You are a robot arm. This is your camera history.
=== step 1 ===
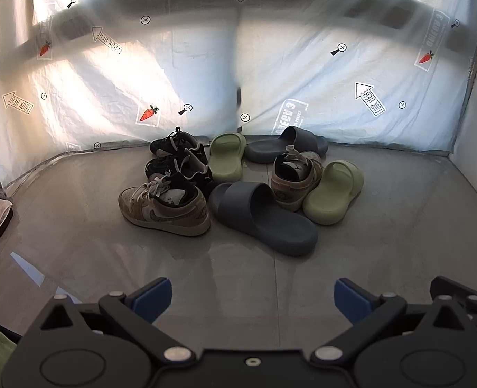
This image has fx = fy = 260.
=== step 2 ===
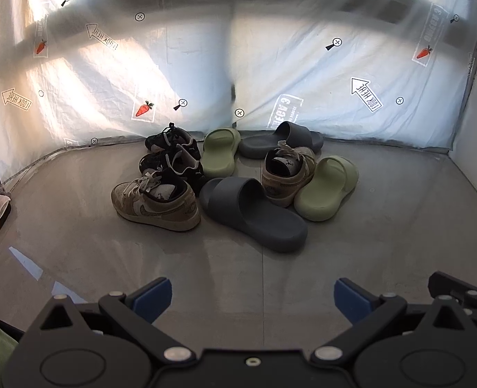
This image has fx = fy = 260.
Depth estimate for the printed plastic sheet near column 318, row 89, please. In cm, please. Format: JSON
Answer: {"value_cm": 72.0}
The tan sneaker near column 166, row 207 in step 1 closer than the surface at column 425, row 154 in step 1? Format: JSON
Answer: {"value": true}
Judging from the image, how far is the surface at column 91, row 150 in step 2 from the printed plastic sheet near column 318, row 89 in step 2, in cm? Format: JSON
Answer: {"value_cm": 82.7}
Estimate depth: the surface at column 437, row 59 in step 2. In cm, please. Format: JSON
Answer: {"value_cm": 56.4}
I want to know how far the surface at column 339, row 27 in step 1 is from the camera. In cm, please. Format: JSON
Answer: {"value_cm": 58.3}
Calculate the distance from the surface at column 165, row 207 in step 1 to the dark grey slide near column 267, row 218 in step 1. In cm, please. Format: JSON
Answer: {"value_cm": 21.0}
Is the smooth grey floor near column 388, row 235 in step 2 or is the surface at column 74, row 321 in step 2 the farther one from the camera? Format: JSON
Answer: {"value": "smooth grey floor near column 388, row 235 in step 2"}
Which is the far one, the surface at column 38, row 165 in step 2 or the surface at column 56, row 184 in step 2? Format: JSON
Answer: {"value": "surface at column 38, row 165 in step 2"}
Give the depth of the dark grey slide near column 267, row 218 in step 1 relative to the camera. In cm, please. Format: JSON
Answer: {"value_cm": 53.3}
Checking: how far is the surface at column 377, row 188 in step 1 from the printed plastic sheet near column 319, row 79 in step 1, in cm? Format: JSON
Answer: {"value_cm": 36.6}
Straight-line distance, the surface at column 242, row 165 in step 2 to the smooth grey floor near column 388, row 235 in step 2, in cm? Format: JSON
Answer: {"value_cm": 43.1}
